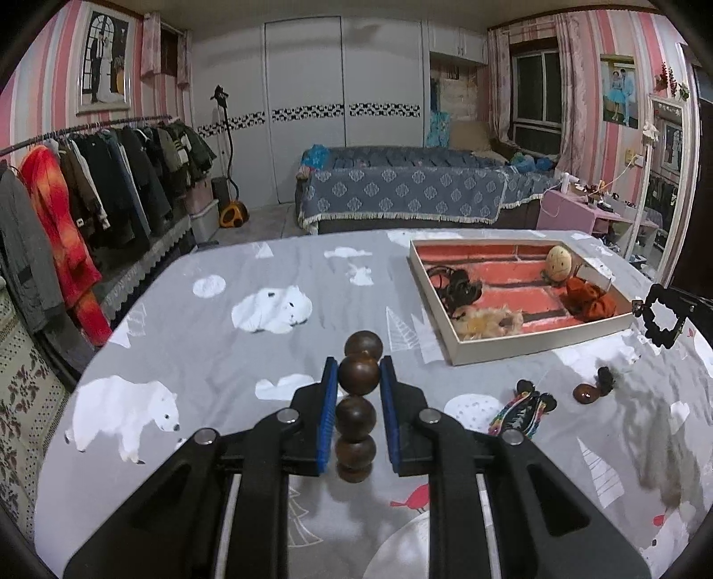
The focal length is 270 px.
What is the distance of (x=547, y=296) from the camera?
0.342 meters

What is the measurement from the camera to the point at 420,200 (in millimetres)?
1519

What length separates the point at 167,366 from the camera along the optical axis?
25.7 cm

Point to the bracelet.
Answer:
[357, 401]

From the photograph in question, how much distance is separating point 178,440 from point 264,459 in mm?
215

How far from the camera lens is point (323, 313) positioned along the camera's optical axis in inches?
13.30

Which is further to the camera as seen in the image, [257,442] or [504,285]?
[504,285]

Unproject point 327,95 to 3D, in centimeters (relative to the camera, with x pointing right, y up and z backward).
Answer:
(-35.1, 235.8, -266.2)

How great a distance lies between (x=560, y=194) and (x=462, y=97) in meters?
2.397

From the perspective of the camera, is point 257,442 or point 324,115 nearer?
point 257,442

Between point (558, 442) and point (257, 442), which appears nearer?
point (257, 442)

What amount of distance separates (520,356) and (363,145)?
3.409 metres

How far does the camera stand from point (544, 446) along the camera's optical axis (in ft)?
0.548

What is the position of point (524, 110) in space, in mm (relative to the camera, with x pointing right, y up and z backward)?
(2114, 2297, -2401)

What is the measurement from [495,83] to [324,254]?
364.3 centimetres

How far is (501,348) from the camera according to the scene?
0.814 feet

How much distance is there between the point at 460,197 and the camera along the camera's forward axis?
5.051ft

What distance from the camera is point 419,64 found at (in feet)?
8.185
